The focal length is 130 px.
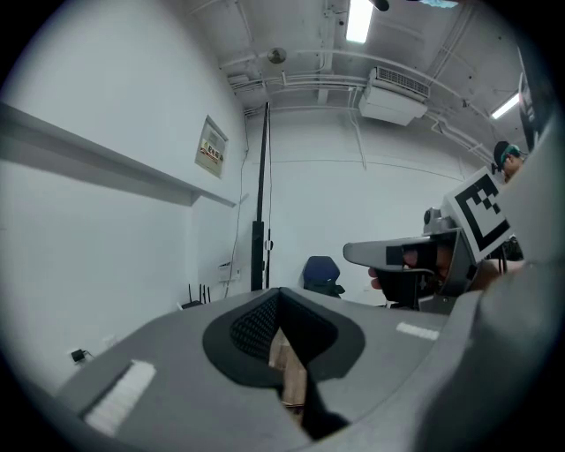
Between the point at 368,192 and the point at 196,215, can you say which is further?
the point at 368,192

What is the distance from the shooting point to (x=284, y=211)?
5.841 ft

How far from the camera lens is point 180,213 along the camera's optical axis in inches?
39.27

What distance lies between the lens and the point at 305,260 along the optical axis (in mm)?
1704

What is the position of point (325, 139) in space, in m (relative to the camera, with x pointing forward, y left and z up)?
(1.779, -0.675, 1.284)

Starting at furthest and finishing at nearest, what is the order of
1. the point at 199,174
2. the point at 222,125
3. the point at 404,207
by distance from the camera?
the point at 404,207 > the point at 222,125 > the point at 199,174

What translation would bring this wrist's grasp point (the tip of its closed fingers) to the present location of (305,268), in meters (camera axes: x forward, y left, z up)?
(1.418, -0.289, -0.482)

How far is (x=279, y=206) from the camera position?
1.79 m

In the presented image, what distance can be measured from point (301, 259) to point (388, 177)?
1805mm

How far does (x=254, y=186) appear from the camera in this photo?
1848 mm

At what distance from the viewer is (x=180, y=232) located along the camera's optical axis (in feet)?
3.27

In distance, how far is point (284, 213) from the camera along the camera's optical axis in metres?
1.78

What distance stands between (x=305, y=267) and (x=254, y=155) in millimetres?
1763

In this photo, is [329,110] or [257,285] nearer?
[257,285]

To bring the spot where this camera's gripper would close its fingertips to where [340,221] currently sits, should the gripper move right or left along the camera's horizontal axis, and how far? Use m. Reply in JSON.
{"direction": "right", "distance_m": 0.784}

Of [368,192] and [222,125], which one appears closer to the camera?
[222,125]

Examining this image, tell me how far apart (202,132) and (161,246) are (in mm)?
1075

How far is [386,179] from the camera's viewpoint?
164.2 centimetres

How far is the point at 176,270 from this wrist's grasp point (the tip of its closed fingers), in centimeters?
124.9

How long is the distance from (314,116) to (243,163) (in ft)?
4.63

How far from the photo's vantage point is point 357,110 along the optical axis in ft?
5.48

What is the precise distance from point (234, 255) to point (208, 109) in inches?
69.34

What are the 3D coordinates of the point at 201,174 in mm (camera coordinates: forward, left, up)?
(1050, 709, 445)

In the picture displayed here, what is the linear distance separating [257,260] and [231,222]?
4.806 ft

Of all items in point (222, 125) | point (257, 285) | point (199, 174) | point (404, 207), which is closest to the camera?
point (257, 285)

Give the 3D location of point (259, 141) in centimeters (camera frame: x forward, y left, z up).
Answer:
(189.1, 34.4, 130.0)

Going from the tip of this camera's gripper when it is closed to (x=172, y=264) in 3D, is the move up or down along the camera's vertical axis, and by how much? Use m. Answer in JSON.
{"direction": "down", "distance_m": 0.277}
